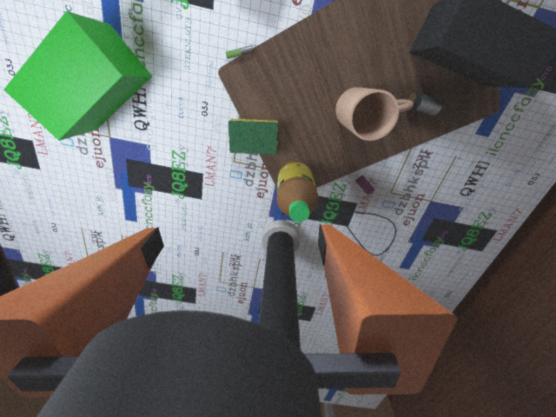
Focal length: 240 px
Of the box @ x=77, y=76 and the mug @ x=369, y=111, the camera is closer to the box.
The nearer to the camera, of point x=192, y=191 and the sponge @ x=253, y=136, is the sponge @ x=253, y=136.
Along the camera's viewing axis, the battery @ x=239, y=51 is 0.392m out.
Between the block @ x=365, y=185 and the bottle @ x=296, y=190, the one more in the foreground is the bottle.
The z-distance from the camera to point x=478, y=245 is 0.576m.
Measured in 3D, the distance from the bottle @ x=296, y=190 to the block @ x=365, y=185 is 0.183m.
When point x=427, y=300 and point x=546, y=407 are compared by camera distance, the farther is point x=546, y=407.
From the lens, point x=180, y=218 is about 0.556m away.
